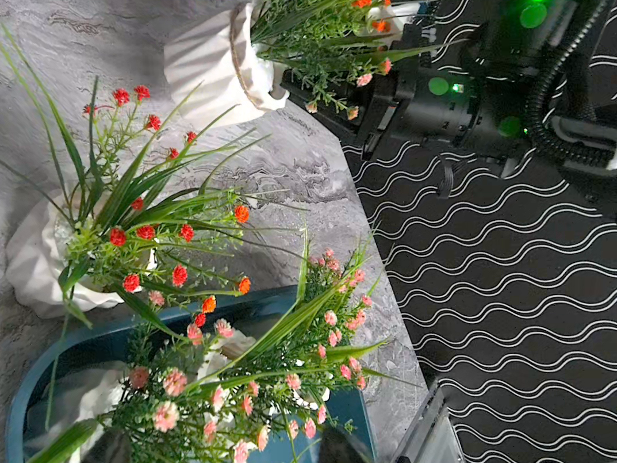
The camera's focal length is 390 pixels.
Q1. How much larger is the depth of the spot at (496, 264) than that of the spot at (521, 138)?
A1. About 13.3 inches

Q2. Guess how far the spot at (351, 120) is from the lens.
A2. About 14.5 inches

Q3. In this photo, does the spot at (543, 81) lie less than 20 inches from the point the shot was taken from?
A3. Yes

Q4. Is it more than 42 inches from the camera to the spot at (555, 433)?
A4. No

